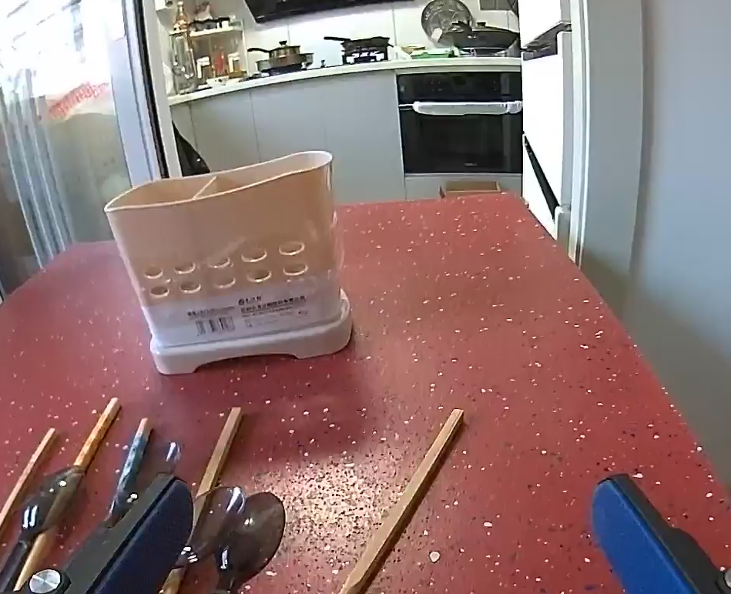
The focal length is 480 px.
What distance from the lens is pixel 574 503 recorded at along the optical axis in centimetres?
18.3

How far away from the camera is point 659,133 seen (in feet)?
1.408

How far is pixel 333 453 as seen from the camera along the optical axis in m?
0.233

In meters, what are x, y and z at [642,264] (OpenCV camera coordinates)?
(0.331, -0.046, 0.500)

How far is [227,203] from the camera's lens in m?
0.250

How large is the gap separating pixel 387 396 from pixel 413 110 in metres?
1.800

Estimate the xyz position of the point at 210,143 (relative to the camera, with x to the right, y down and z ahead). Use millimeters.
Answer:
(-743, -745, 2117)

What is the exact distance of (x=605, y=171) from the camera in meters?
0.467

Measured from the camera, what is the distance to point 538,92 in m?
1.023

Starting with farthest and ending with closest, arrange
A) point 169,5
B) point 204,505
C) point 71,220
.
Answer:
point 169,5 → point 71,220 → point 204,505

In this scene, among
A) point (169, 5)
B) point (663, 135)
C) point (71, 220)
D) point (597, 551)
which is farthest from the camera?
point (169, 5)

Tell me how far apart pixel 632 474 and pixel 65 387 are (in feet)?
1.269

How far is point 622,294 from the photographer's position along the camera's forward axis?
52.3 centimetres

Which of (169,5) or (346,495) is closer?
(346,495)

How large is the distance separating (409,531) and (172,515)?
12.0 cm

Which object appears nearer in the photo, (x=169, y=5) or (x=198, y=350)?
(x=198, y=350)

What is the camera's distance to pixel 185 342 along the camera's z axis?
0.966 ft

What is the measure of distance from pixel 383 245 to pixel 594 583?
15.32 inches

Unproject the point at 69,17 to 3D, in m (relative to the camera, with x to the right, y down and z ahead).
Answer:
(-0.501, -0.486, 0.582)

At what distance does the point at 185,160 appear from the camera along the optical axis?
101.1 centimetres

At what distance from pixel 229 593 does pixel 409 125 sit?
194.0cm

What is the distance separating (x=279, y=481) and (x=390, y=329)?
14.8cm
